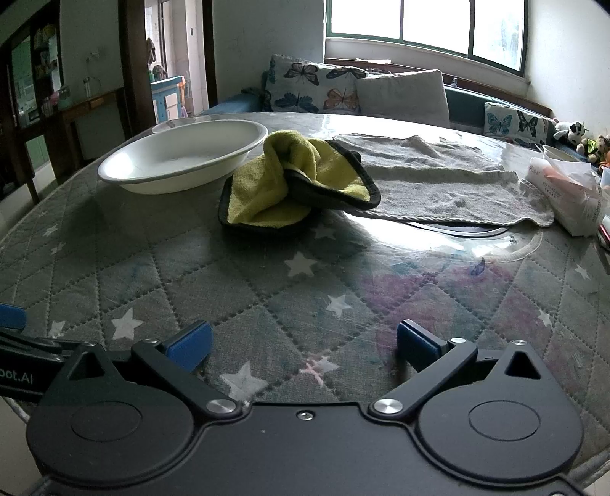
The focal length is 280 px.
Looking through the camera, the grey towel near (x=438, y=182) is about 0.326 meters away.
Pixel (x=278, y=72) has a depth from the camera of 1.485 meters.
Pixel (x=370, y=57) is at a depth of 1.933 meters.
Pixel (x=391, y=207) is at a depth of 0.272 meters.
